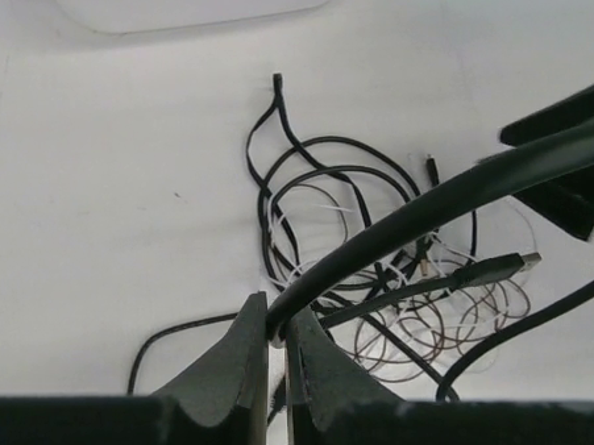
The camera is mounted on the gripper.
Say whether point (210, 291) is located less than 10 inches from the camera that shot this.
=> No.
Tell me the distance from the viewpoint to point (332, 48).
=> 20.8 inches.
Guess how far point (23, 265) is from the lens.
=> 17.5 inches.
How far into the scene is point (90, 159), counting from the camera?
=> 18.7 inches.
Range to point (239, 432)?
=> 2.2 inches.
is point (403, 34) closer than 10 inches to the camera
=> No.
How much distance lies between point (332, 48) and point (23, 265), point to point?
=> 14.1 inches.
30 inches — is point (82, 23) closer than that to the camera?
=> Yes.
